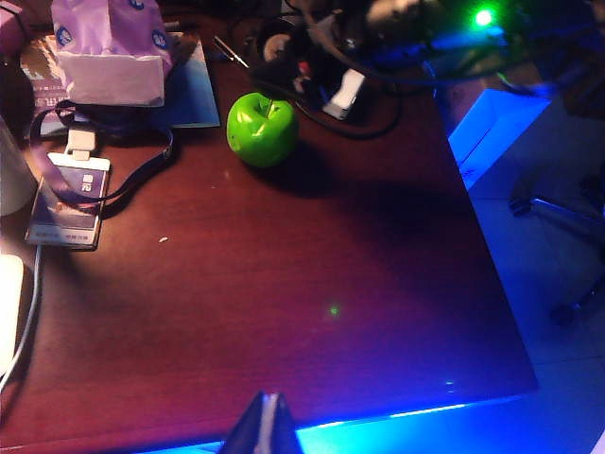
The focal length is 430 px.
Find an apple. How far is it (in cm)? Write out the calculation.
Pixel: (262, 128)
Edge pixels: (227, 120), (295, 142)
Size in the image = sqrt((295 - 227)^2 + (142 - 120)^2) = 71 px
Physical size: about 7.7 cm
Distance from the camera = focal length * physical size / size in the image = 430 * 7.7 / 71 = 46.6 cm
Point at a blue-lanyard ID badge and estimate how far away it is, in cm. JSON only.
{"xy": [69, 198], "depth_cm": 42.8}
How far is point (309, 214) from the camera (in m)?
0.49
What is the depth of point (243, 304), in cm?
42.6
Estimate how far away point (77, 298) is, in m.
0.40
